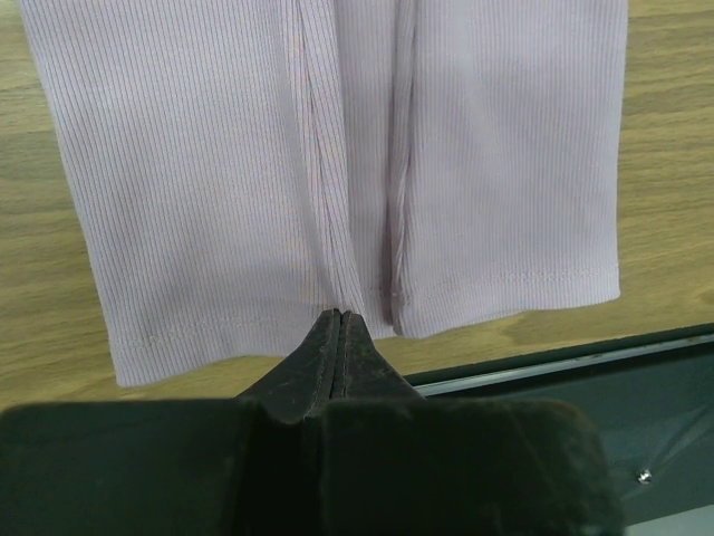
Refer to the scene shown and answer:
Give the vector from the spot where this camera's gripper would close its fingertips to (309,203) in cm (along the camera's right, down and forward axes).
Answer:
(-1.2, -4.1, 0.7)

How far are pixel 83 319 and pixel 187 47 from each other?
0.105m

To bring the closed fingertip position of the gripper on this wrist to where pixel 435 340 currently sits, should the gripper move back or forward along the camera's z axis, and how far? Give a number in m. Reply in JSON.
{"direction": "forward", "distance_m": 0.047}

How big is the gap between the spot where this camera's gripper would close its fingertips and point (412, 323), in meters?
0.037

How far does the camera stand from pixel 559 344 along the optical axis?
21.2 cm

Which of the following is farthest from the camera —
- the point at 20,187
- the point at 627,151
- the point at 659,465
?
the point at 659,465

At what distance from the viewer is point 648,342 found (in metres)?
0.223

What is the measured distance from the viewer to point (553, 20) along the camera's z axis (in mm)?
150

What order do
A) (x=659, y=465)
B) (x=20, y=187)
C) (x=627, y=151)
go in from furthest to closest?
(x=659, y=465), (x=627, y=151), (x=20, y=187)

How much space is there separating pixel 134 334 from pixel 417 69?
0.458 feet

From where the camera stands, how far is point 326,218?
0.509ft

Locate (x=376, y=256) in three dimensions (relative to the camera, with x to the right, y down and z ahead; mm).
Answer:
(7, -7, 174)

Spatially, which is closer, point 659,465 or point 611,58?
point 611,58

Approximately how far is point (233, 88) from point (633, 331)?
214 mm

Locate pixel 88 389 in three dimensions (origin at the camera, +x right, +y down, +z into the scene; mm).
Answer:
(-109, 46, 173)

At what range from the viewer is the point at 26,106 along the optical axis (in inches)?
5.25

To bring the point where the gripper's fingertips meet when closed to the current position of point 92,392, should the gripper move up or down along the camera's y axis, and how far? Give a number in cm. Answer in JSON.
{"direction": "down", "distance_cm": 3.1}

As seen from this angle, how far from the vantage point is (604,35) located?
0.153 meters

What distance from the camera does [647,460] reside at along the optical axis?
0.256 m

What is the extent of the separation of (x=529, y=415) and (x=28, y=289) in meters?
0.179

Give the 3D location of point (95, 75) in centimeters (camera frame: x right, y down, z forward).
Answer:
(-8.2, -6.2, 13.4)

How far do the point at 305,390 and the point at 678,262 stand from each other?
20.7 centimetres

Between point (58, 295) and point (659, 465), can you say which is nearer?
point (58, 295)

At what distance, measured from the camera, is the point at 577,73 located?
156 millimetres

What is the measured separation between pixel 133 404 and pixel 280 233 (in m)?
0.129

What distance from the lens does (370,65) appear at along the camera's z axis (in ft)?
0.486

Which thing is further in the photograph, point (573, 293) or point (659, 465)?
point (659, 465)
